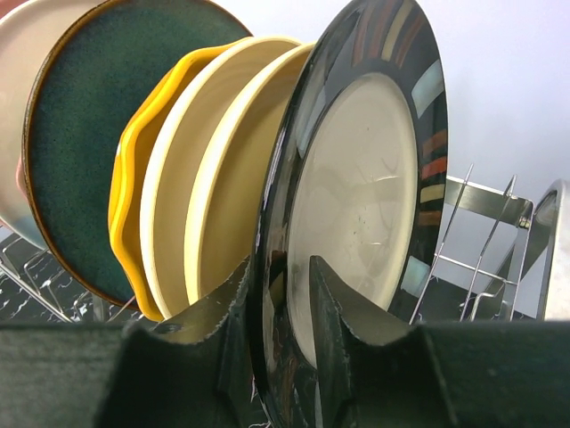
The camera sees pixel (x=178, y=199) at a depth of 15.3 centimeters.
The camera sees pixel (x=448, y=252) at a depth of 58.4 centimeters.
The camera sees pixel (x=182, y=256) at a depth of 16.1 centimeters.
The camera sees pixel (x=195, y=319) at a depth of 8.0 centimeters.
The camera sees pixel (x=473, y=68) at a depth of 37.4 centimeters.
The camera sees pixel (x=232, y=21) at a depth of 24.4 centimeters.
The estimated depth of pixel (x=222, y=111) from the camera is 16.1 centimeters.
